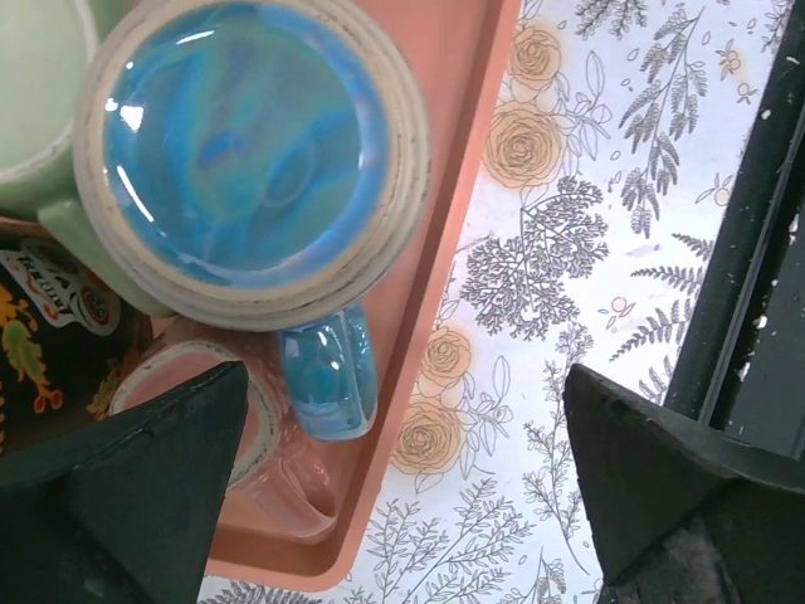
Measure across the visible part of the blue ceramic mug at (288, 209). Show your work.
Actual size ≈ 7.8 cm
Edge pixels: (74, 158), (409, 238)
Size in pixels = sqrt((409 - 74)^2 + (238 - 158)^2) = 344 px
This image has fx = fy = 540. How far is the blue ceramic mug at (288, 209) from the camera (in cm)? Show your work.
Depth = focal length * actual size / size in pixels = 540 * 7.8 / 344 = 12.2 cm
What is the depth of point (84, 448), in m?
0.09
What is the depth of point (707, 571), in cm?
7.7
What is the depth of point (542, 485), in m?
0.27
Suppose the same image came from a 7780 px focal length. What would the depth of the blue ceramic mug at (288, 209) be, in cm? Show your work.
Depth = focal length * actual size / size in pixels = 7780 * 7.8 / 344 = 176.4 cm
